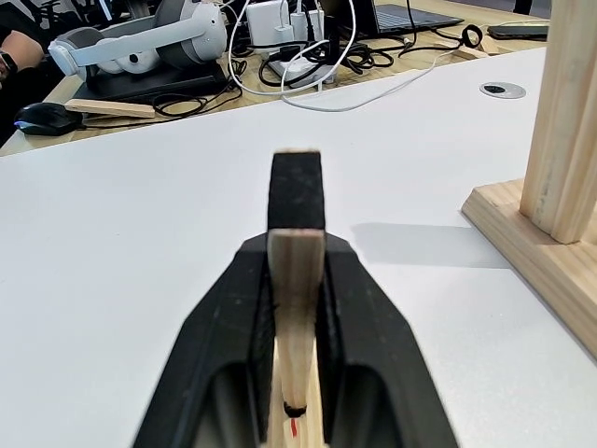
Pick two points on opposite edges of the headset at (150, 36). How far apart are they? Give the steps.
True size: about 30.6 cm
Edge pixels: (48, 48), (224, 28)
Size in pixels = sqrt((224 - 48)^2 + (48 - 28)^2) = 177 px
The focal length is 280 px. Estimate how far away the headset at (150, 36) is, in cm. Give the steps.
Depth = focal length * true size / size in pixels = 280 * 30.6 / 177 = 48.4 cm
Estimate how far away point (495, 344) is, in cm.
17.0
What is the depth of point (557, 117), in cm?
15.5
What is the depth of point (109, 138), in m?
0.402
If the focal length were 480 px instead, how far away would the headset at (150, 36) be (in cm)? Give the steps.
Depth = focal length * true size / size in pixels = 480 * 30.6 / 177 = 83.0 cm
